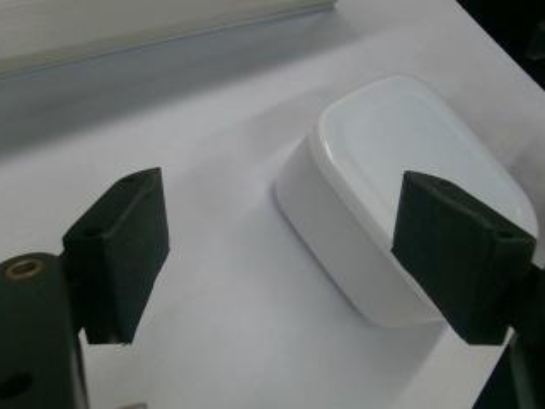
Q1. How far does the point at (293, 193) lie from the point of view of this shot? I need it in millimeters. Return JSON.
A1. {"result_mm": 206}

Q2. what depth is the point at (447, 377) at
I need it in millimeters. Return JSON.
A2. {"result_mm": 224}

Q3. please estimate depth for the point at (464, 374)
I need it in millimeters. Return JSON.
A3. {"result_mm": 231}

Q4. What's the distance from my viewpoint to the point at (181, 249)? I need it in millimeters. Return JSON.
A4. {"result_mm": 188}

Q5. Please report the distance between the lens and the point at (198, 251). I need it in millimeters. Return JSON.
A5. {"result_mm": 192}

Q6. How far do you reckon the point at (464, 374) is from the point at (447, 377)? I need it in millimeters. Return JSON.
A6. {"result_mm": 15}

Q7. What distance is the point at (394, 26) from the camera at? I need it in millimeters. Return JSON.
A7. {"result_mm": 389}

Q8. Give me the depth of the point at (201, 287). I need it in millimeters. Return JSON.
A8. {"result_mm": 184}

